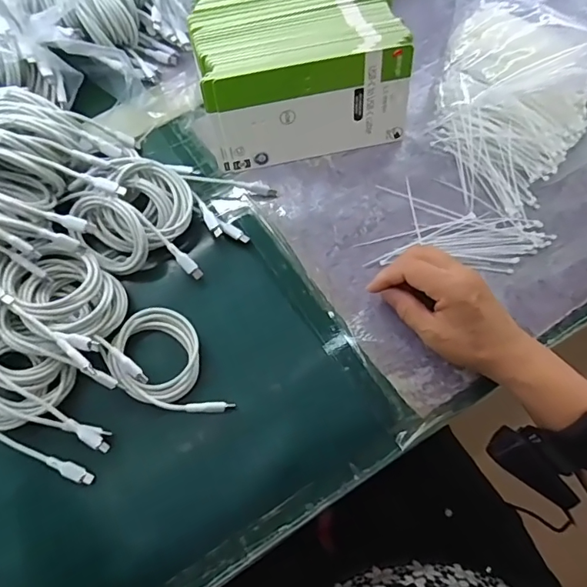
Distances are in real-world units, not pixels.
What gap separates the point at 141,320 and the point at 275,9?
0.31m

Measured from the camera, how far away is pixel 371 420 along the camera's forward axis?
0.42m

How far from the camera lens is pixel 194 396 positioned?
0.43m

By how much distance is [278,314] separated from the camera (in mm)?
452

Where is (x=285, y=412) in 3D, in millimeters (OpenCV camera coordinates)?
(-7, 102, 424)

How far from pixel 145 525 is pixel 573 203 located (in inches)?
19.17

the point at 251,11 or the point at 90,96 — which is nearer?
the point at 251,11

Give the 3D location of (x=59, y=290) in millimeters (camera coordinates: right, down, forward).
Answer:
(-218, -3, 446)

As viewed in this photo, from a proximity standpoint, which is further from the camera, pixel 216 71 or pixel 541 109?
pixel 541 109

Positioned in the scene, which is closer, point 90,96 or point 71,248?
point 71,248

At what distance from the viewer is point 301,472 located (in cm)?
41.0

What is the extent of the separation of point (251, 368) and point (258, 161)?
207mm

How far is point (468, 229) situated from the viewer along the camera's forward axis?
0.47m

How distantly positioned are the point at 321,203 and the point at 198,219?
0.12m

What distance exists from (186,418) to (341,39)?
36.0 cm

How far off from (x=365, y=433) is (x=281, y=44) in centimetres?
35.1

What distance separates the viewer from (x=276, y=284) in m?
0.46

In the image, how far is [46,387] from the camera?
42.1cm

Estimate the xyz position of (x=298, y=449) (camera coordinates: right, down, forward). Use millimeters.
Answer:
(4, 131, 416)

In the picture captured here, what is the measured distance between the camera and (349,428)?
0.42m

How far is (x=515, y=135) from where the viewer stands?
1.582ft
